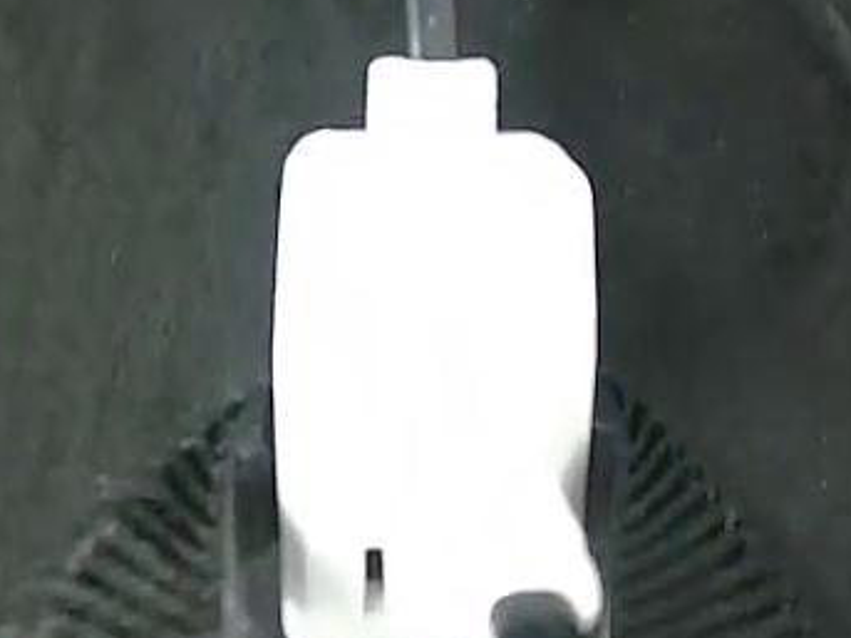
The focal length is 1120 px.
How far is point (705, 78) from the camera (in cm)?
14.0
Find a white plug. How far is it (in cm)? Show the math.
Pixel: (413, 189)
Edges: (275, 358), (595, 353)
Size in the image = sqrt((595 - 275)^2 + (358 - 353)^2) = 320 px
Real size ≈ 3.1 cm
Depth = focal length * real size / size in the image = 1120 * 3.1 / 320 = 10.8 cm
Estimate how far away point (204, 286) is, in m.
0.144
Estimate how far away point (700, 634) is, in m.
0.091
